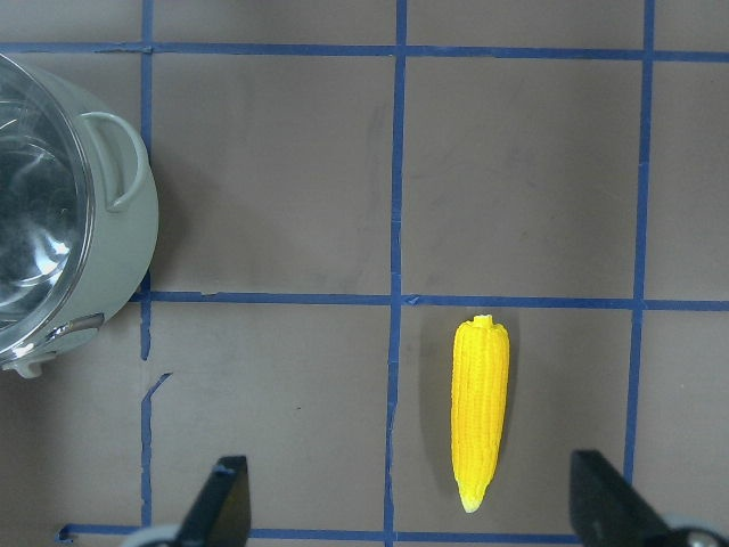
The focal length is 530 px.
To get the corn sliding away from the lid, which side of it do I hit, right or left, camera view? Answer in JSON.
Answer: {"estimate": "left"}
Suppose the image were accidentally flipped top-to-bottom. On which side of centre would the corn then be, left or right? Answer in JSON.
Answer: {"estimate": "right"}
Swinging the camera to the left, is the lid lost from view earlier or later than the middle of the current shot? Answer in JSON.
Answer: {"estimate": "later"}
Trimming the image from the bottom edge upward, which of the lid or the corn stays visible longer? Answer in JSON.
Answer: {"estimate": "the lid"}
